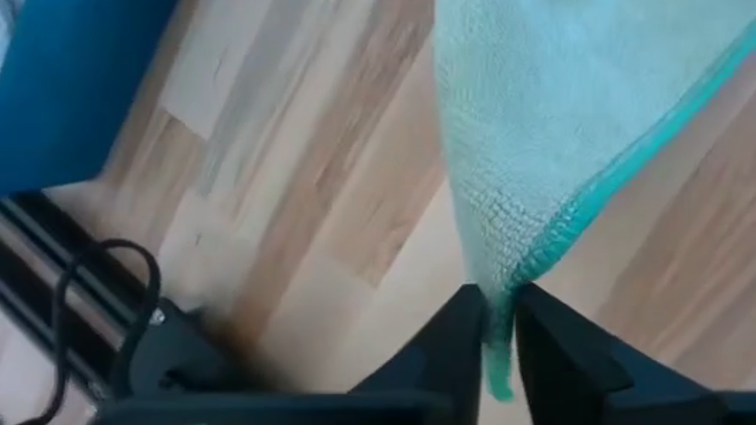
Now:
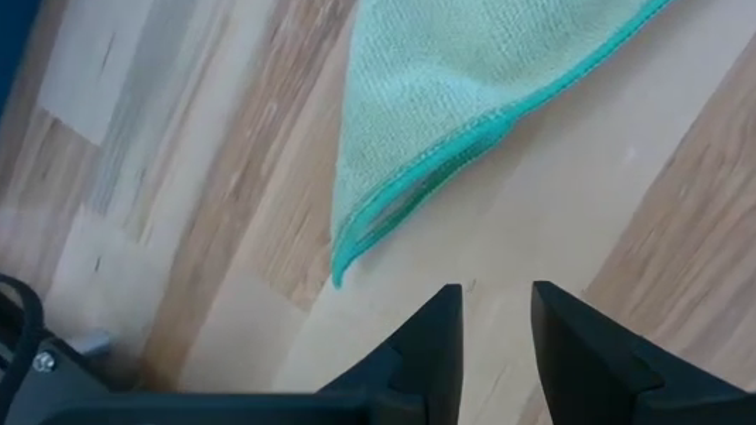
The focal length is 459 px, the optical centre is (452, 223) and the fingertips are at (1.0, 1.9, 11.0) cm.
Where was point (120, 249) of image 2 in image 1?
[218, 227]
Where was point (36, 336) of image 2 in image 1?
[154, 300]
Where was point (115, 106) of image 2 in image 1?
[223, 106]
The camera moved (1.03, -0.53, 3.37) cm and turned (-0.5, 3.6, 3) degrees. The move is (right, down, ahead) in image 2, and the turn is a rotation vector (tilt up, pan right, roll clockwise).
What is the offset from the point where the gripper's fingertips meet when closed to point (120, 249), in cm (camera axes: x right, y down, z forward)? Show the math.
In image 1: (218, 227)
Lens distortion: small
With the camera's turn undone = (218, 227) rotated by (0.5, -3.6, -3) degrees = (181, 237)
Parallax in x = 181 - 120 = 61 px
Pixels from centre = 181 - 452 = -271 px
Depth = (focal length × move right - pixels from centre × move ahead) / parallax = (459 × 1.03 - (-271) × 3.37) / 61 = (472.77 - (-913.27)) / 61 = 1386.04 / 61 = 22.7 cm
Right of the camera ≈ -16.6 cm
Down from the camera ≈ 1.3 cm
Offset = (right, down, depth) - fingertips = (-16.6, 1.3, 22.7) - (1.0, 1.9, 11.0) = (-17.6, -0.6, 11.7) cm
If I closed now, would that point be between the fingertips? no
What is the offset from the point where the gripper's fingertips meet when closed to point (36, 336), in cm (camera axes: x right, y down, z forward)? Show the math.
In image 1: (154, 300)
Lens distortion: small
With the camera's turn undone = (154, 300) rotated by (0.5, -3.6, -3) degrees = (116, 316)
Parallax in x = 116 - 36 = 80 px
Pixels from centre = 116 - 452 = -336 px
Depth = (focal length × move right - pixels from centre × move ahead) / parallax = (459 × 1.03 - (-336) × 3.37) / 80 = (472.77 - (-1132.32)) / 80 = 1605.09 / 80 = 20.1 cm
Right of the camera ≈ -18.5 cm
Down from the camera ≈ 5.0 cm
Offset = (right, down, depth) - fingertips = (-18.5, 5.0, 20.1) - (1.0, 1.9, 11.0) = (-19.5, 3.1, 9.1) cm
If I closed now, would that point be between the fingertips? no
